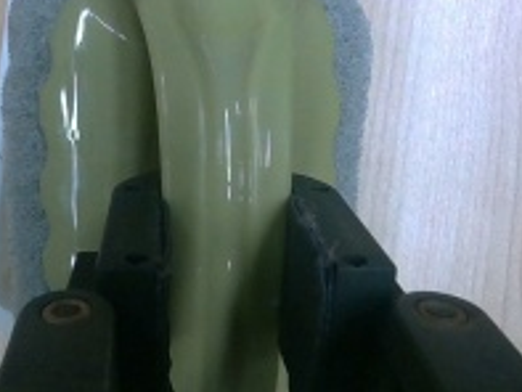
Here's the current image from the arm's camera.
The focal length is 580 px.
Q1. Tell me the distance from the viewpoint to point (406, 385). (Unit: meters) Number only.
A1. 0.070

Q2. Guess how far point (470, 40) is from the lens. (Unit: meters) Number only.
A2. 0.213

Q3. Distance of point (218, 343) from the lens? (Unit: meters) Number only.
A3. 0.094

